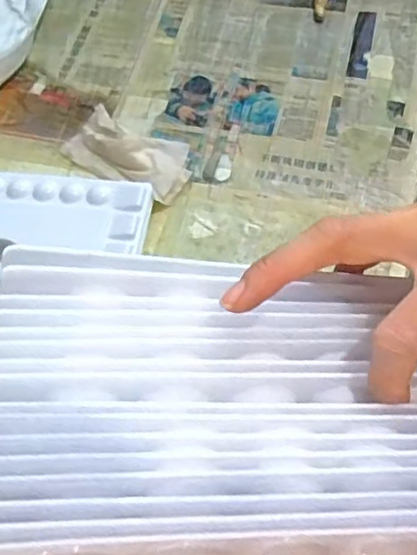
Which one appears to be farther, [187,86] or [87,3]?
[87,3]

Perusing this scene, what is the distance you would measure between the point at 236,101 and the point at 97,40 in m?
0.253

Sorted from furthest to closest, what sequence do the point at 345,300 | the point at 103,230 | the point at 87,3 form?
the point at 87,3 > the point at 103,230 > the point at 345,300

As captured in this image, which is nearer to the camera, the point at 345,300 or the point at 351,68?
the point at 345,300

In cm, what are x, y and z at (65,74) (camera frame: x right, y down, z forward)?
(-21.2, -30.2, 88.0)

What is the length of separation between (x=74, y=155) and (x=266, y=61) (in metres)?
0.304

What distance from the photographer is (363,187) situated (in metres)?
0.749

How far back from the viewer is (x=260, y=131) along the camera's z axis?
801mm

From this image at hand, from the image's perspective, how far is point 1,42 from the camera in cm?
87.6

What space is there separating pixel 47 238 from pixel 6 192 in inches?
3.37

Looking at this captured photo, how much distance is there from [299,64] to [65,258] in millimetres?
687

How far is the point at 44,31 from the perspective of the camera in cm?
91.8

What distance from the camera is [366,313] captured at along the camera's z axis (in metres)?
0.265

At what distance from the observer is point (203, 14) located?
0.896 m

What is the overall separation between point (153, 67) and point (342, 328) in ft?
2.323

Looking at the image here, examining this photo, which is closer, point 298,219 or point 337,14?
point 298,219

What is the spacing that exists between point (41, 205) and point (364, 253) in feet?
1.930

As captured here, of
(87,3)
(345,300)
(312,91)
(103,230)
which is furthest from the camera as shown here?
(87,3)

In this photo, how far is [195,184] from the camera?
2.538 feet

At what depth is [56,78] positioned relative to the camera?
2.885ft

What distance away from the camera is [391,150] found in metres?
0.767

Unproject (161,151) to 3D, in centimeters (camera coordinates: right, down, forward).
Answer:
(-6.1, -16.5, 78.1)

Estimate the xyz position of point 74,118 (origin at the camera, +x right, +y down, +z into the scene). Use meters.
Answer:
(-0.187, -0.224, 0.841)
